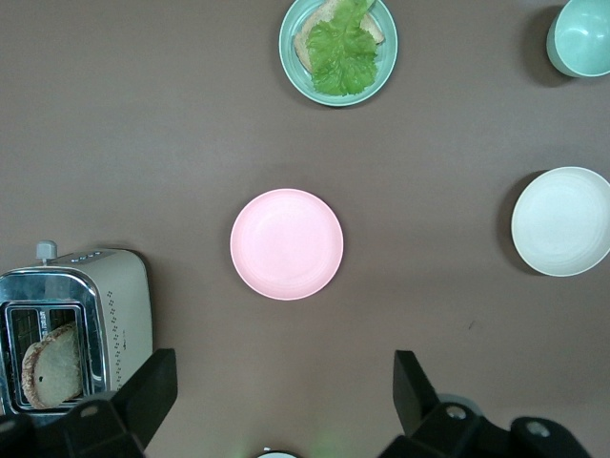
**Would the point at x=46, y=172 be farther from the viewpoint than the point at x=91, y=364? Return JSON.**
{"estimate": true}

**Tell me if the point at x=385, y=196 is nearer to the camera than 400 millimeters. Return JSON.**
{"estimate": false}

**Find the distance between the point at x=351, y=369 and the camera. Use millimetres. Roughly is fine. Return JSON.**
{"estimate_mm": 709}

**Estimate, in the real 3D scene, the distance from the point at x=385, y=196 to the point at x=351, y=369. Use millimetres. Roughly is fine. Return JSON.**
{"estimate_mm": 337}

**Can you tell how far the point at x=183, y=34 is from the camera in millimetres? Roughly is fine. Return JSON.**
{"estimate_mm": 628}

